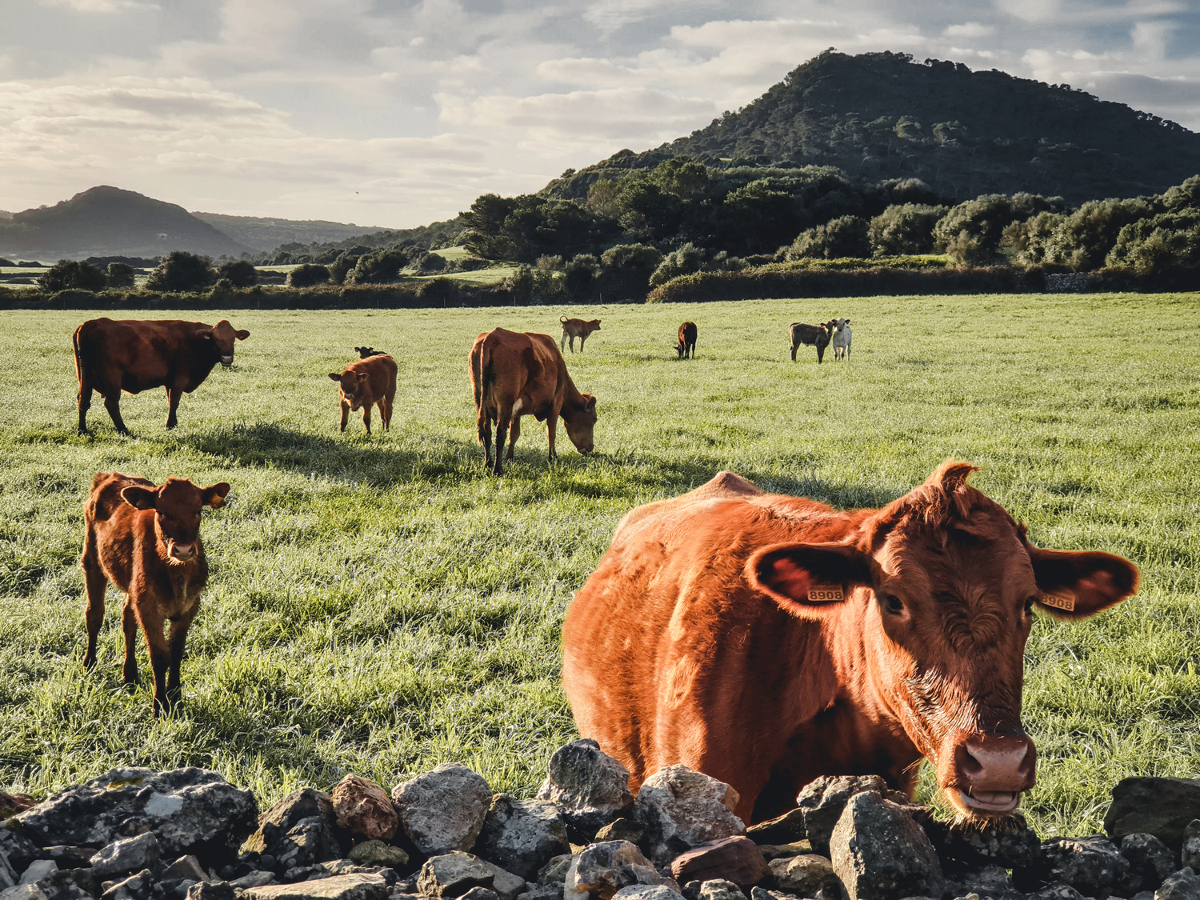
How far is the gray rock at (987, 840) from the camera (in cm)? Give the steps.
Endpoints: (934, 842), (1040, 842)
Physical size ≈ 32.6 cm
Size in pixels = 1040 - 934 = 106 px
Focal length ≈ 700 px
Distance from the camera = focal length × physical size / size in pixels = 700 × 32.6 / 106 = 215.3 cm
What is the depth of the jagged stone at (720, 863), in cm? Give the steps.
Endpoints: (671, 865), (767, 864)
Physical size ≈ 28.8 cm
Size in pixels = √((767 - 671)² + (865 - 864)²) = 96 px
Distance from the camera = focal length × physical size / size in pixels = 700 × 28.8 / 96 = 210.0 cm
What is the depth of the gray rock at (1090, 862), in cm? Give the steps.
Endpoints: (1042, 865), (1129, 865)
Physical size ≈ 26.6 cm
Size in pixels = 1129 - 1042 = 87 px
Distance from the camera = focal length × physical size / size in pixels = 700 × 26.6 / 87 = 214.0 cm
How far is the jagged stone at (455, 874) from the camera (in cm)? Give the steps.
Endpoints: (416, 884), (492, 866)
Physical size ≈ 22.9 cm
Size in pixels = √((492 - 416)² + (884 - 866)²) = 78 px
Distance from the camera = focal length × physical size / size in pixels = 700 × 22.9 / 78 = 205.5 cm
